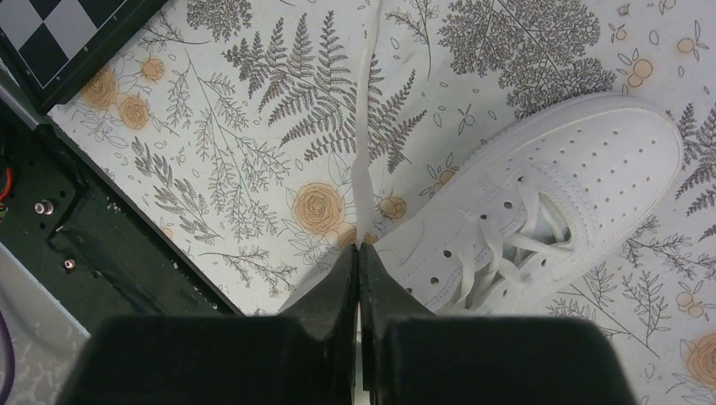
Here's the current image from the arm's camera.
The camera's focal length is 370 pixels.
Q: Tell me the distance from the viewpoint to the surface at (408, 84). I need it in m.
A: 0.251 m.
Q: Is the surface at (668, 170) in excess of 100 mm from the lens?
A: Yep.
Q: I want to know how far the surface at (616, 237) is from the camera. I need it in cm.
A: 19.0 cm.
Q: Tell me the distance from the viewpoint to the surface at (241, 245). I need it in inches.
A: 11.7 in.
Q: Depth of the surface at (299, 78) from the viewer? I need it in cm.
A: 26.6 cm.
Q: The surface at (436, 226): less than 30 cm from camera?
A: Yep.
